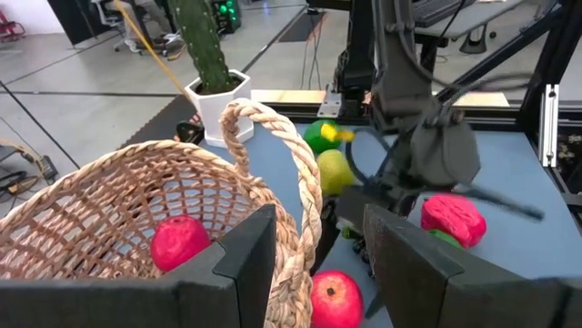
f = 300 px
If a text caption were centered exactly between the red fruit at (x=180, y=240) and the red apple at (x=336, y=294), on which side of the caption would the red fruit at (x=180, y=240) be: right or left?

left

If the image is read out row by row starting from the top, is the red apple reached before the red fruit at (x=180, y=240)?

no

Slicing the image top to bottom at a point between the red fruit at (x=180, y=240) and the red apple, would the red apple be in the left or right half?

right

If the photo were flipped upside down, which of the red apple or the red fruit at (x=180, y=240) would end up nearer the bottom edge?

the red fruit

